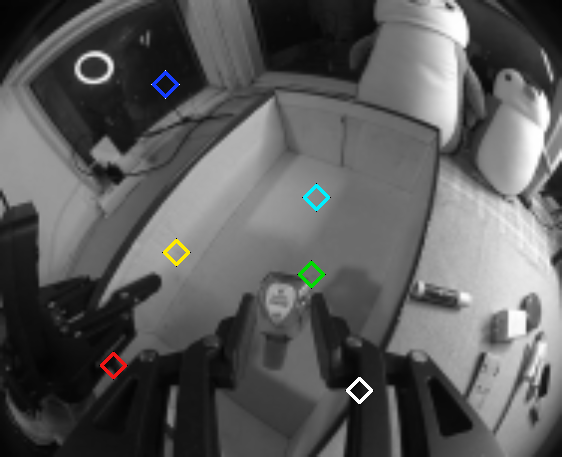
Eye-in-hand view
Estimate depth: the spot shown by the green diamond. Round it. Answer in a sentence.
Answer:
It's 8 in away.
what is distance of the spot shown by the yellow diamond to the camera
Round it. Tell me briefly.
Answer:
Close to 8 in.
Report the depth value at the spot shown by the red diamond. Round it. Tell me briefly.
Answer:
Roughly 4 in.
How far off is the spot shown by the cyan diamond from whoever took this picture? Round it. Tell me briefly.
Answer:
Close to 10 in.
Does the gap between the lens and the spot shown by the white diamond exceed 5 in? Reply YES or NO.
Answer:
NO
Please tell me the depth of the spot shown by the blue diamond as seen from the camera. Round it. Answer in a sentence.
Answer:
It's 14 in away.
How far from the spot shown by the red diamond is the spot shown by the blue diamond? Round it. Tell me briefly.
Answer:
Estimated: 22 in.
